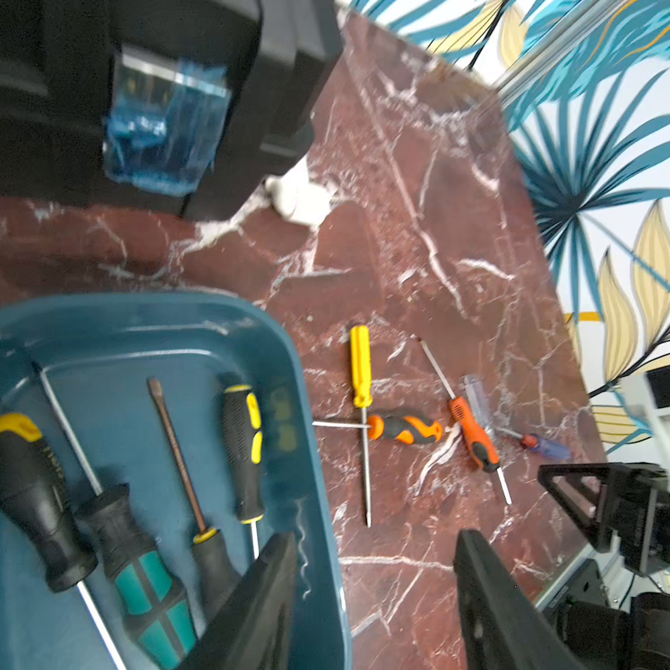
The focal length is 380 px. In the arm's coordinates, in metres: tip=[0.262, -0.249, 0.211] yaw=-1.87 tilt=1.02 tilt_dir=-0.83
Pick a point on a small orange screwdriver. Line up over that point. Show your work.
Small orange screwdriver: at (411, 429)
Spot straight below the gripper: (182, 509)
Error right in the image ≈ 0.178 m
Error up in the image ≈ 0.056 m
Image right, in the arm's axes = (cos(yaw), sin(yaw)) = (cos(-1.87), sin(-1.87)) = (-0.295, -0.956)
Image up, in the arm's axes = (-sin(yaw), cos(yaw)) = (0.956, -0.295)
Move = error right * image right + error up * image up = 0.178 * (-0.295, -0.956) + 0.056 * (0.956, -0.295) = (0.001, -0.187) m
Target = tip + move = (0.262, -0.249) + (0.001, -0.187) = (0.263, -0.436) m
Distance to move = sqrt(0.001^2 + (-0.187)^2) = 0.187 m
Already lined up (within 0.02 m)? 0.187 >= 0.02, so no
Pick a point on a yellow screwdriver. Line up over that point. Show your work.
Yellow screwdriver: at (359, 333)
Spot straight below the gripper: (182, 509)
Error right in the image ≈ 0.123 m
Error up in the image ≈ 0.132 m
Image right, in the arm's axes = (cos(yaw), sin(yaw)) = (cos(-1.87), sin(-1.87)) = (-0.295, -0.956)
Image up, in the arm's axes = (-sin(yaw), cos(yaw)) = (0.956, -0.295)
Move = error right * image right + error up * image up = 0.123 * (-0.295, -0.956) + 0.132 * (0.956, -0.295) = (0.090, -0.157) m
Target = tip + move = (0.262, -0.249) + (0.090, -0.157) = (0.352, -0.406) m
Distance to move = sqrt(0.090^2 + (-0.157)^2) = 0.181 m
Already lined up (within 0.02 m)? 0.181 >= 0.02, so no
